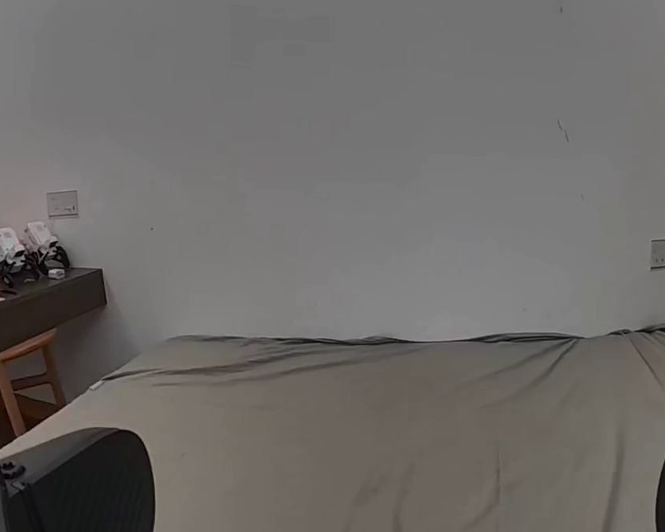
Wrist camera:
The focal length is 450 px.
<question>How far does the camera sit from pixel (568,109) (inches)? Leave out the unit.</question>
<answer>44.6</answer>
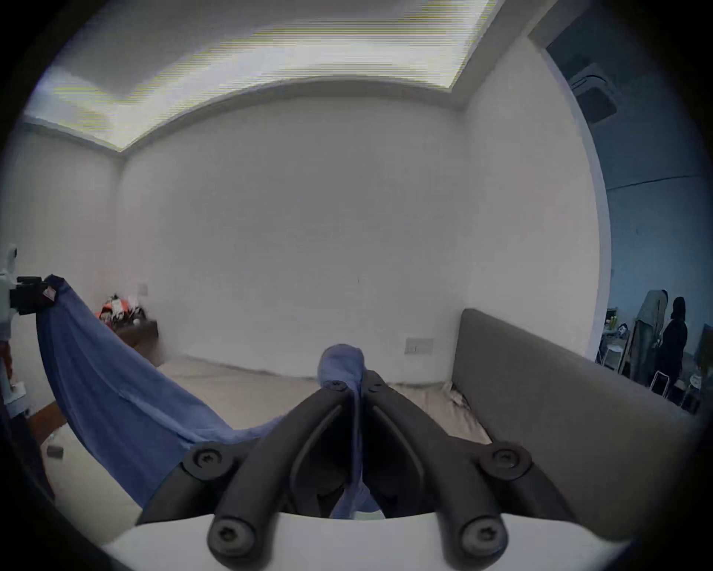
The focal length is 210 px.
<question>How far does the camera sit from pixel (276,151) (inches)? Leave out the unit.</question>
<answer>42.1</answer>
